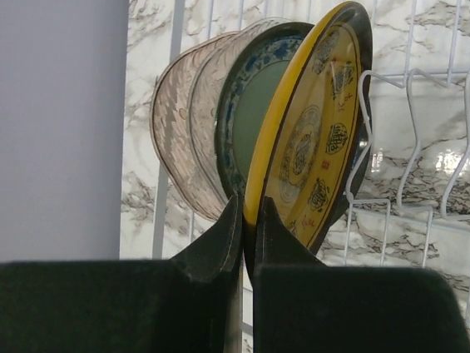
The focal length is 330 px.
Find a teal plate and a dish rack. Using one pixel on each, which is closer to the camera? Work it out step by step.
Teal plate: at (255, 72), depth ≈ 21.2 cm
Dish rack: at (464, 224), depth ≈ 24.1 cm
Comparison: 21.2 < 24.1
Closer: teal plate
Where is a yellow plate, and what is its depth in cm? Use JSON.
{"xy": [305, 146], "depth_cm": 19.3}
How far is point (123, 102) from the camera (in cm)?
51.2
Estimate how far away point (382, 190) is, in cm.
27.5
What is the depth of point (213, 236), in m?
0.095
